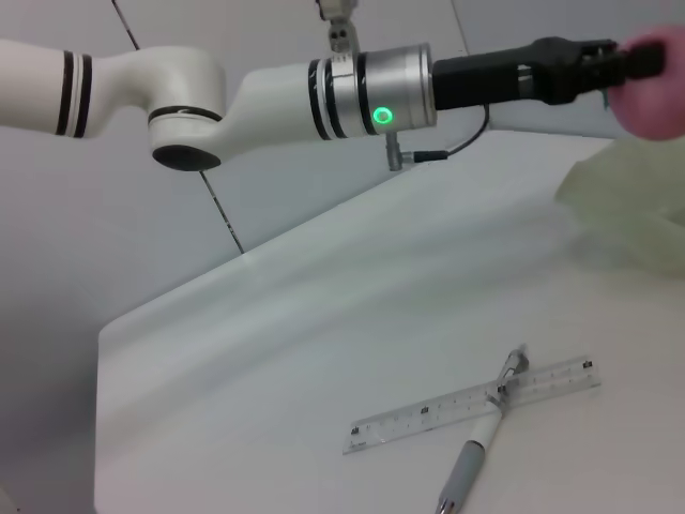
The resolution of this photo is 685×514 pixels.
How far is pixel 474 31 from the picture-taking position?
866 millimetres

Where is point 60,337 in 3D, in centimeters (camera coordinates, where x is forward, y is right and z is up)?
(80.6, -35.6, -9.8)

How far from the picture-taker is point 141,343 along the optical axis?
0.715 meters

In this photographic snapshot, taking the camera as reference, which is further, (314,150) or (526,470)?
(314,150)

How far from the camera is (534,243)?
568 millimetres

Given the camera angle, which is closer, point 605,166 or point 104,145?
point 605,166

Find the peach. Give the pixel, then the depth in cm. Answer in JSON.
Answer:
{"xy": [655, 87], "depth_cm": 37.7}

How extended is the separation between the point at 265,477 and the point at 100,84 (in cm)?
29.0

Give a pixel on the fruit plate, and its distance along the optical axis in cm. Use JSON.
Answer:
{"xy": [632, 205], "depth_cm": 51.3}

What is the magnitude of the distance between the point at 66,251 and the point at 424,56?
0.548 m

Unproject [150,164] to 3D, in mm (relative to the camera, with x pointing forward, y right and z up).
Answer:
(799, -245, 116)

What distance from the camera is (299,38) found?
0.826m

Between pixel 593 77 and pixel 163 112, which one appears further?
pixel 163 112

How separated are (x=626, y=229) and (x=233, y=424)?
312mm

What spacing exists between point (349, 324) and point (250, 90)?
22.3 cm

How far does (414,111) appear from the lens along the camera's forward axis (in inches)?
16.66

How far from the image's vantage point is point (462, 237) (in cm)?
64.0

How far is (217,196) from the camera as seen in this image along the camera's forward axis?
0.842 metres

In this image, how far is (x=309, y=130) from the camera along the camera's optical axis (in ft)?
1.447
